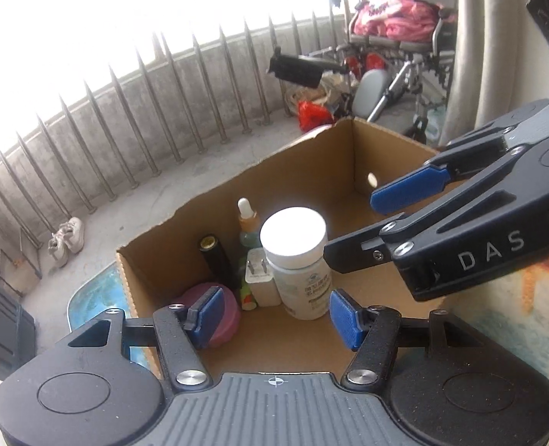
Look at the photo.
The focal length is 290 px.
Input: I want to know how far the dropper bottle seen at (246, 219) is from the camera.
Output: about 12.2 in
Input: Quick one: the white plug adapter seen at (262, 283) or the open cardboard box seen at (299, 173), which is farther out from the camera?
Output: the open cardboard box
Input: Camera-wise, the black gold-topped tube seen at (217, 259) or the spot at pixel (139, 65), which is closer?
Output: the black gold-topped tube seen at (217, 259)
Input: Could you check if the spot at pixel (96, 40) is closer to the camera than 20 in?
Output: nope
Input: Could you estimate how far the spot at pixel (205, 92) is from the camera?
Output: about 56.1 in
